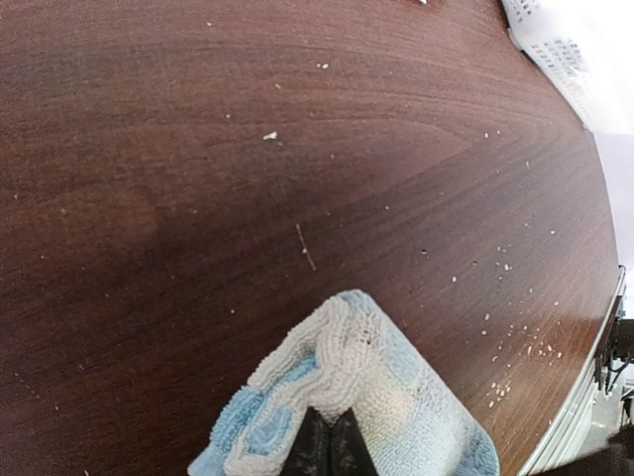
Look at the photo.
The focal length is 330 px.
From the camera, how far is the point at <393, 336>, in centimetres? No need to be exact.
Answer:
10 cm
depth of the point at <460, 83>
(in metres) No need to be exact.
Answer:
0.20 m
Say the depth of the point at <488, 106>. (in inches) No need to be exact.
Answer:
8 in
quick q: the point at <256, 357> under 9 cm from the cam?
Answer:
No
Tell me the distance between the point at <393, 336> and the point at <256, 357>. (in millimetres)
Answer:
47 mm
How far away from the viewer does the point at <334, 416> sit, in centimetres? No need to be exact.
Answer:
8 cm
